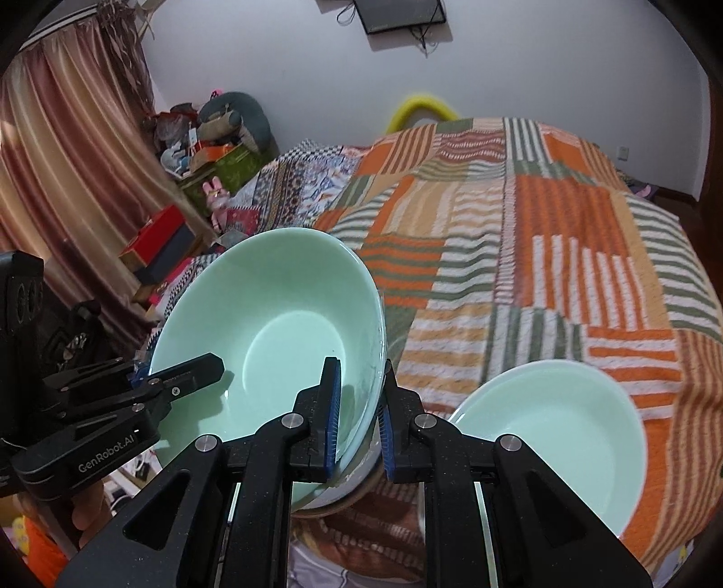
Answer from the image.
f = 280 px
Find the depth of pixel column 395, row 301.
31.0 centimeters.
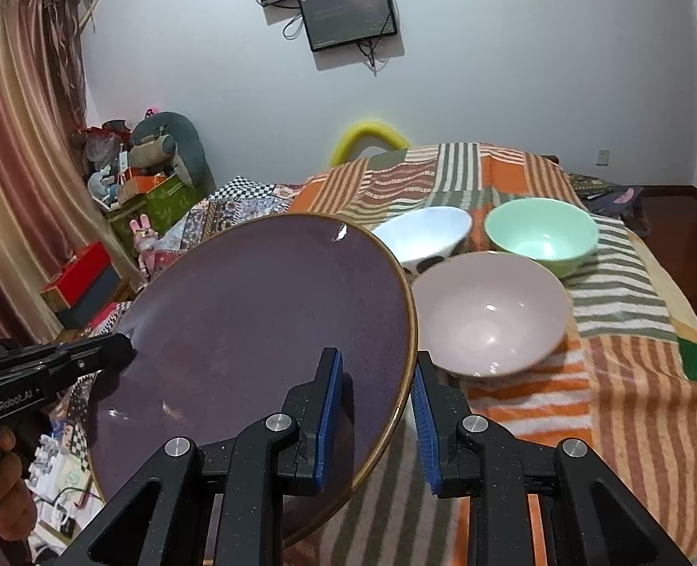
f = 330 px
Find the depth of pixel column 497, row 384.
26.9 centimeters.
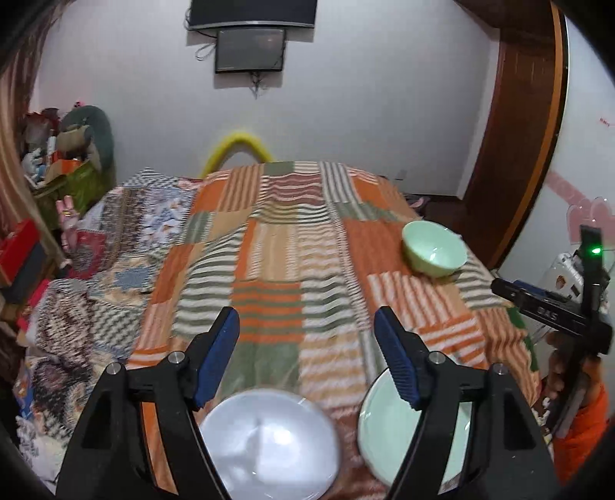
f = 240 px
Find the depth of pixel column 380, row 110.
140.8 centimeters.
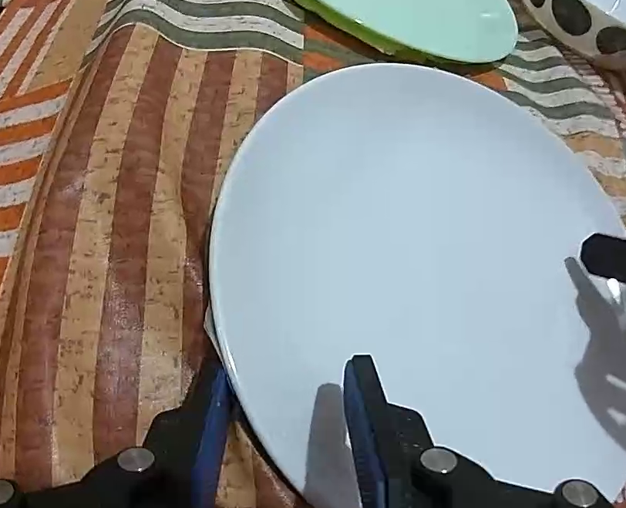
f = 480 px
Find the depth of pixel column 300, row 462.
11.2 centimeters.
